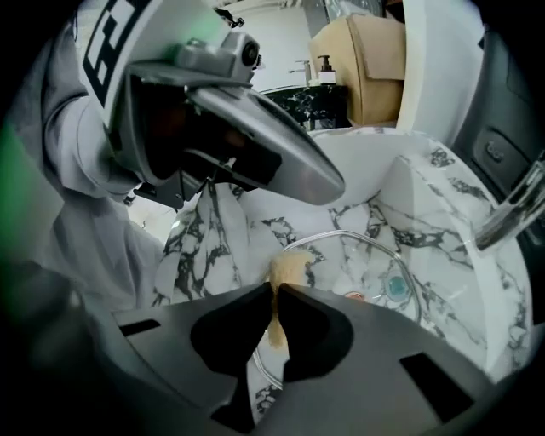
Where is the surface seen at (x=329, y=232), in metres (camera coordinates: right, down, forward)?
(0.114, 0.023, 0.257)

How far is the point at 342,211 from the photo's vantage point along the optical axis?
28.0 cm

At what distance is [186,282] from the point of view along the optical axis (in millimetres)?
94

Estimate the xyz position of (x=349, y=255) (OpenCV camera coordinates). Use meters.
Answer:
(0.142, 0.066, 0.223)

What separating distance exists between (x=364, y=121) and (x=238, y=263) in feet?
2.41

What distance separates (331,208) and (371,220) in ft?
0.32

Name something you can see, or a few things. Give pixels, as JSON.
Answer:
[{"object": "teal knob", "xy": [396, 285]}, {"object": "marble sink", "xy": [444, 196]}, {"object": "tan sponge", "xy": [290, 268]}, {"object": "glass pot lid", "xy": [361, 268]}]

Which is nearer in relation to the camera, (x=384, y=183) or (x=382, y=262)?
(x=382, y=262)

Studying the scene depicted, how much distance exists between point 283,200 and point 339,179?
171 mm

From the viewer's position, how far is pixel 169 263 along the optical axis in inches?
3.61

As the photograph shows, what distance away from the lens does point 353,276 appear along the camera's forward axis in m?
0.20

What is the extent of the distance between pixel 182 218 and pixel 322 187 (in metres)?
0.14

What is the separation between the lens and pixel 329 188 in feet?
0.30

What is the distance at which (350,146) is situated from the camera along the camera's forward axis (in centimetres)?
16.6

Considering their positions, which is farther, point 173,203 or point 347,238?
point 347,238

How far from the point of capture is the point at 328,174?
8.4 centimetres

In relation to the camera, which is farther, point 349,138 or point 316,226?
point 316,226

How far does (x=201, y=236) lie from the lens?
128mm
